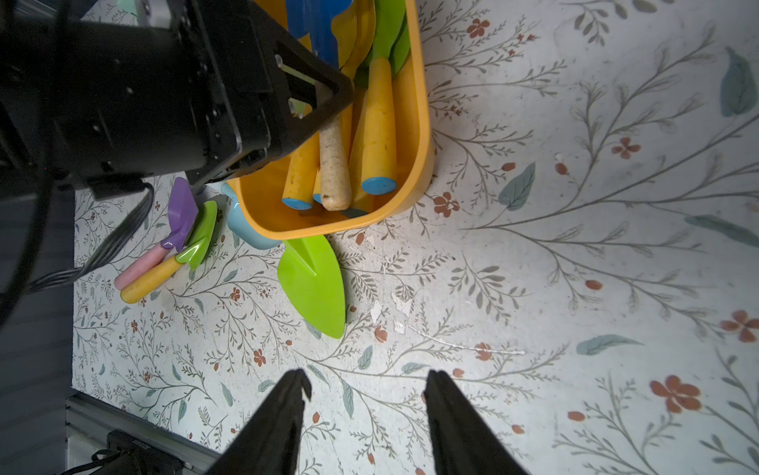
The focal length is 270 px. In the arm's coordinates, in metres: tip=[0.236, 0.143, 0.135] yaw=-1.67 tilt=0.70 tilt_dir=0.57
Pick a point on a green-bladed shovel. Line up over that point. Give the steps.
Green-bladed shovel: pixel (315, 284)
Where the gripper would land: (444, 313)
Offset right in the image ≈ -0.124 m
Offset up in the image ≈ 0.015 m
Image right, in the arm's axes = (cos(yaw), sin(yaw)) = (cos(-1.67), sin(-1.67)) = (-0.099, -0.995)
Image up, in the arm's axes = (-sin(yaw), cos(yaw)) = (0.995, -0.099)
Move = offset right * image right + offset up * image up = -0.124 * (-0.099, -0.995) + 0.015 * (0.995, -0.099) = (0.027, 0.122) m
Goal = tip + move = (0.236, 0.143) + (0.027, 0.122) = (0.263, 0.265) m
Distance to move = sqrt(0.027^2 + 0.122^2) = 0.125 m
Lined up already (within 0.02 m)? 0.125 >= 0.02, so no
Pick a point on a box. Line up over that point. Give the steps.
Box: pixel (423, 123)
Where the gripper would land: (444, 313)
Offset right in the image ≈ 0.004 m
Offset up in the image ≈ 0.112 m
Image right, in the arm's axes = (cos(yaw), sin(yaw)) = (cos(-1.67), sin(-1.67)) = (-0.099, -0.995)
Image up, in the arm's axes = (-sin(yaw), cos(yaw)) = (0.995, -0.099)
Move = offset right * image right + offset up * image up = 0.004 * (-0.099, -0.995) + 0.112 * (0.995, -0.099) = (0.111, -0.015) m
Goal = tip + move = (0.236, 0.143) + (0.111, -0.015) = (0.347, 0.128) m
Distance to move = sqrt(0.111^2 + (-0.015)^2) = 0.112 m
Lined up already (within 0.02 m)? 0.112 >= 0.02, so no
